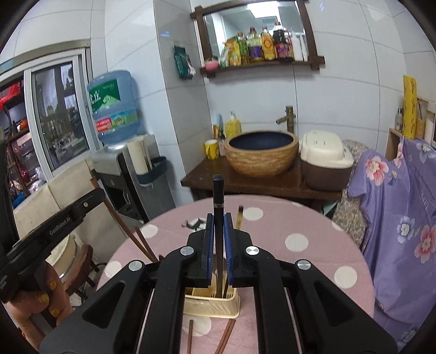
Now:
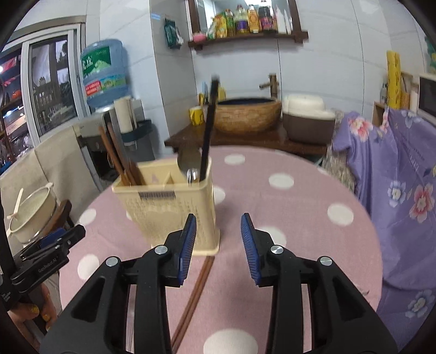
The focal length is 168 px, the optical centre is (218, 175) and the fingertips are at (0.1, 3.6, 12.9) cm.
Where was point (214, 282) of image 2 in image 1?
[235, 339]
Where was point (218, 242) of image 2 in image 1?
[238, 308]
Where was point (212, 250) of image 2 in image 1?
[233, 316]
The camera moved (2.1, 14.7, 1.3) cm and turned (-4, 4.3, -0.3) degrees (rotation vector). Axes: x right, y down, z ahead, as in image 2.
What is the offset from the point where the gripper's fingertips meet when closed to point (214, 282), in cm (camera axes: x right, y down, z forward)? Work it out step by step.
Match in image 1: (235, 339)
Lens distortion: too large to triangulate
Depth ≈ 22.4 cm
Right of the camera ≈ -0.6 cm
Down from the camera ≈ 16.7 cm
From the fingertips = (right, down, depth) − fingertips = (-0.6, 16.7, 22.4) − (0.1, 3.6, 12.9) = (-0.7, 13.1, 9.5) cm
Between the fingers? no
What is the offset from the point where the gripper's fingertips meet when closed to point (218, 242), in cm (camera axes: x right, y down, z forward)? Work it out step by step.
Match in image 1: (238, 308)
Lens distortion: too large to triangulate
Depth ≈ 28.5 cm
Right of the camera ≈ 0.0 cm
Down from the camera ≈ 11.9 cm
From the fingertips = (right, down, depth) − fingertips = (0.0, 11.9, 28.5) − (0.1, 3.6, 12.9) = (-0.1, 8.3, 15.6) cm
Between the fingers? no
